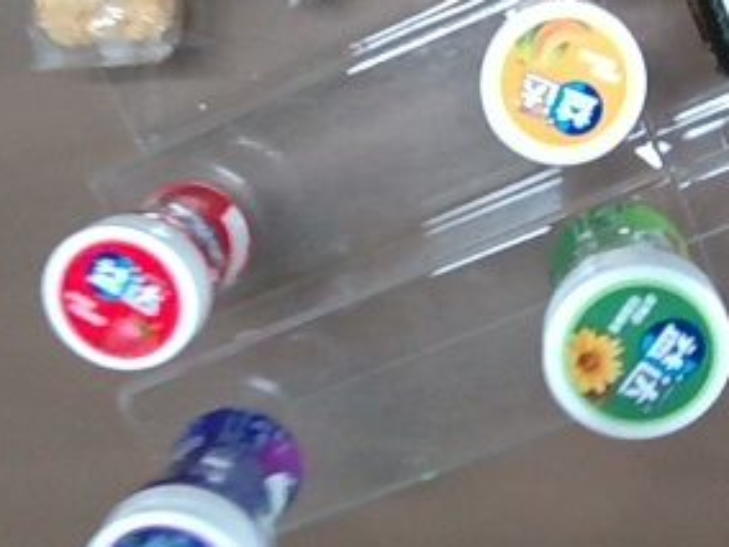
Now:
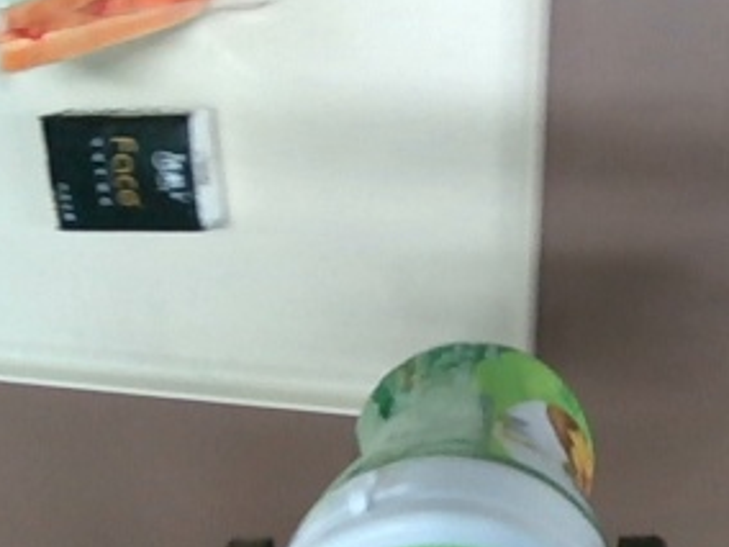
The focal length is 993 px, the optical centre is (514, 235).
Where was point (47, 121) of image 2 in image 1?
out of view
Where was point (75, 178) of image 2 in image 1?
out of view
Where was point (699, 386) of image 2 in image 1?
hidden
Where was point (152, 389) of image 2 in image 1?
out of view
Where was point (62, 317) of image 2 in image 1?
out of view
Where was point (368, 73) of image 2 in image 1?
out of view
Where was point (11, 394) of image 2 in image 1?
out of view
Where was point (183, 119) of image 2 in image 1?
out of view
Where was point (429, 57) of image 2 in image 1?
out of view
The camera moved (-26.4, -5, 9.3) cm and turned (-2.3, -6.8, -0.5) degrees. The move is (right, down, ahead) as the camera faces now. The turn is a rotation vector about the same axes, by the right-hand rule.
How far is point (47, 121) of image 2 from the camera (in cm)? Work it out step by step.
Same point in image 1: out of view, so can't triangulate
Estimated depth ≈ 43.6 cm
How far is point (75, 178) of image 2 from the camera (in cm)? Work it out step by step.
Same point in image 1: out of view, so can't triangulate
Estimated depth ≈ 44.0 cm
